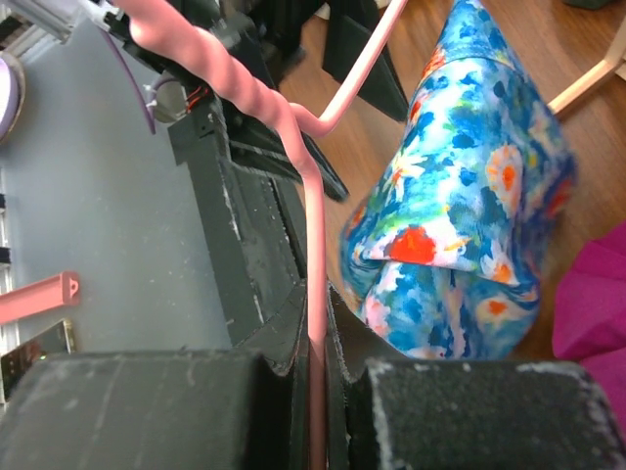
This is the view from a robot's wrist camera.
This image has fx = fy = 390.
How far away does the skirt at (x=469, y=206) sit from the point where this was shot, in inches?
7.1 in.
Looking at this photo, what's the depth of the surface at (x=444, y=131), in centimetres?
18.7 cm.
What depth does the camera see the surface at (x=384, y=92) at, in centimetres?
26.5 cm.
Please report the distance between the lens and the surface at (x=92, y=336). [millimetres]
558 mm.
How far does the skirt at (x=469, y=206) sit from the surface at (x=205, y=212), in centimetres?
40.0 cm.
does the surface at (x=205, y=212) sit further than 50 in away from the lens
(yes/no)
No.
